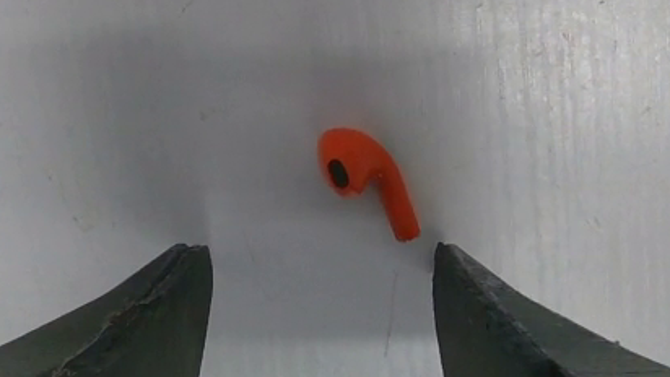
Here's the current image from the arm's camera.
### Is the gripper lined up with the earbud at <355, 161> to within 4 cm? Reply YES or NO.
YES.

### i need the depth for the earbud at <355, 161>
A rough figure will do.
14 cm.

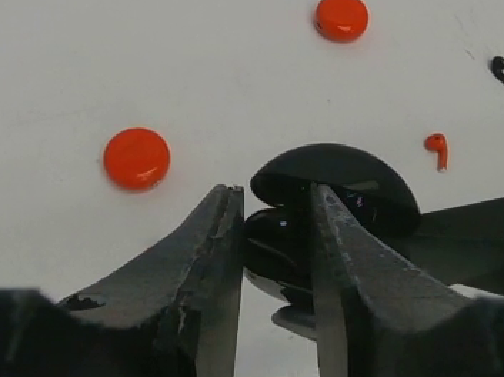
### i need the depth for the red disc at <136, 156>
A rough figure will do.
41 cm.

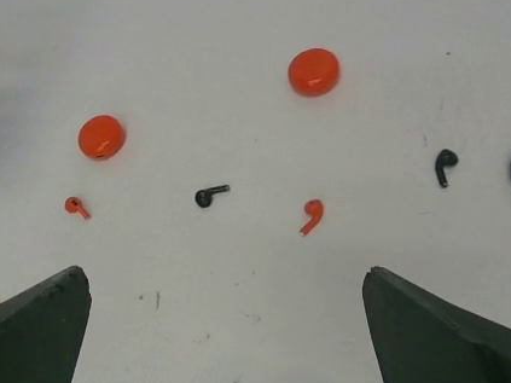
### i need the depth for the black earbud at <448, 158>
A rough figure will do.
38 cm.

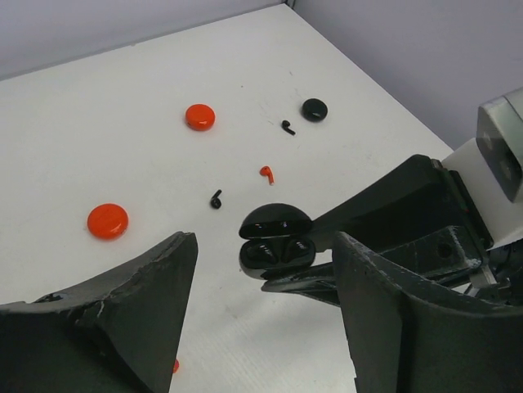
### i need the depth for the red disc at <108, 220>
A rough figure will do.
41 cm.

